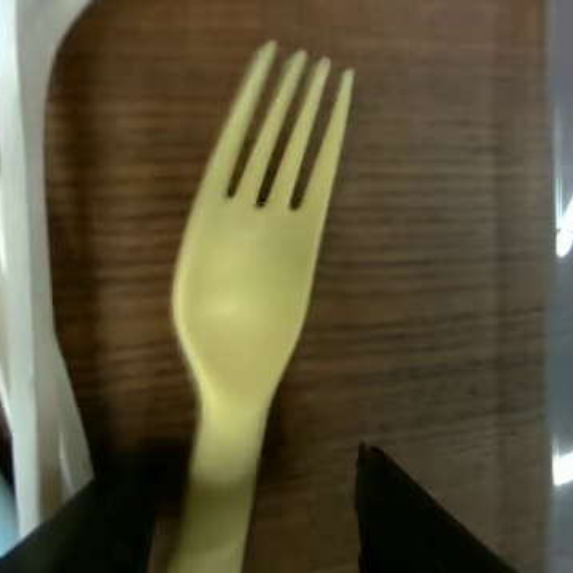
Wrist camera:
What's the left-right, up-down, front-back correction to get the jaws on the cream fork at (250, 244)? Reply in plain English.
=> Go 0.0 cm left, 3.9 cm up and 1.5 cm forward.
